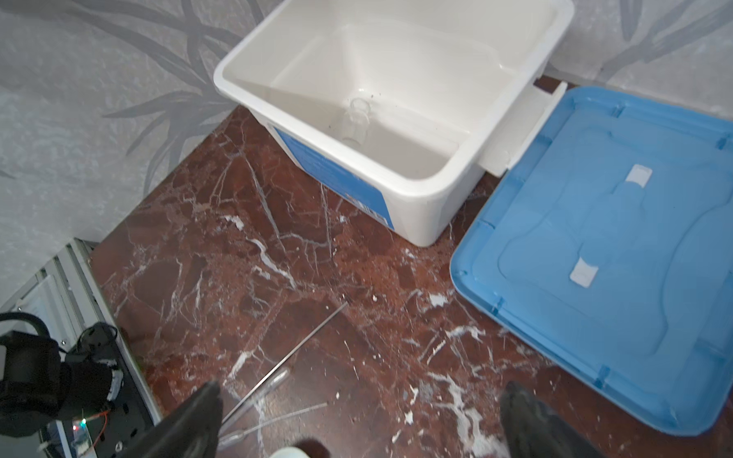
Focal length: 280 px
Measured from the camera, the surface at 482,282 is 33 centimeters away.
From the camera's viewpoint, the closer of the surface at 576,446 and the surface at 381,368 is the surface at 576,446.
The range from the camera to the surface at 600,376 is 27 centimeters.
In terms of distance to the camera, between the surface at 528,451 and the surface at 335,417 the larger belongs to the surface at 335,417.
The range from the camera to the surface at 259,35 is 36 centimeters.
